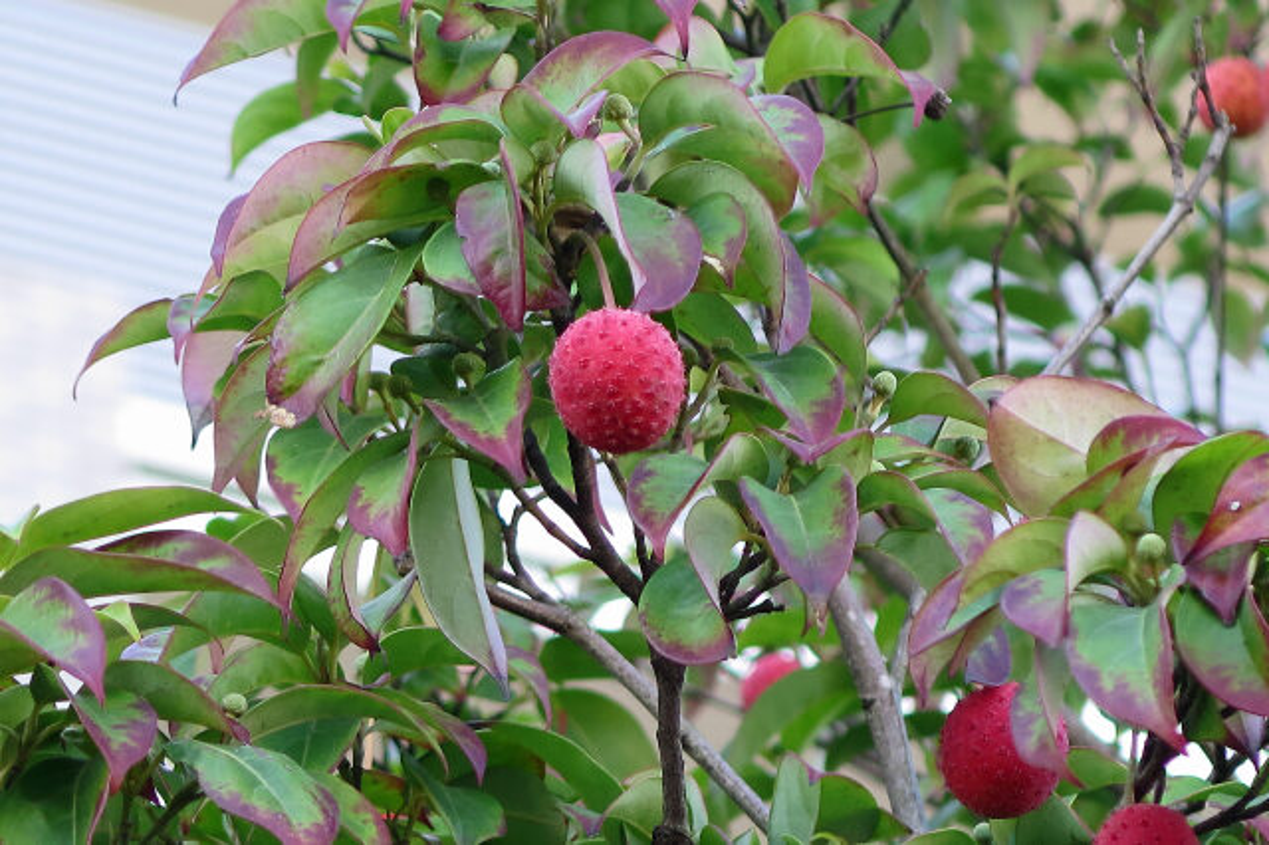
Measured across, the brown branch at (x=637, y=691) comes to 0.4 cm.
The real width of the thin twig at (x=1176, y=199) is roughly 0.5 cm.
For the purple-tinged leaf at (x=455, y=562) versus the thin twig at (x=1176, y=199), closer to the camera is the purple-tinged leaf.
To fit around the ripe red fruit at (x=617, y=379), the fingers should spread 2.3 cm.
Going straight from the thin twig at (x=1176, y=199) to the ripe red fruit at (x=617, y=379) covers 23.0 cm.
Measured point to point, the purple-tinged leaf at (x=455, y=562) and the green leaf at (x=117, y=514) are 6.7 cm apart.
